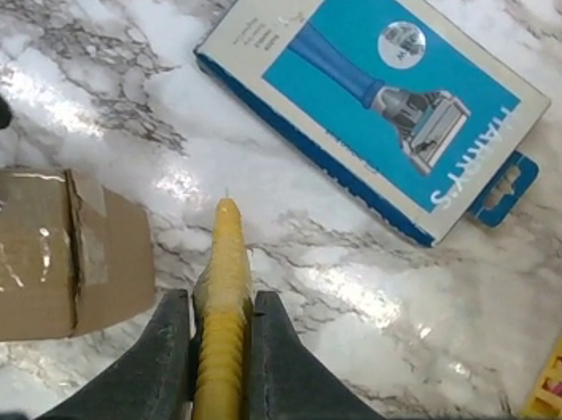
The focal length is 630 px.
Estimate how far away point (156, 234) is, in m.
0.404
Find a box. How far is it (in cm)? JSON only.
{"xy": [400, 107], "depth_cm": 38.4}
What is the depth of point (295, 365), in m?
0.099
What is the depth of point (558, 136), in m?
0.412
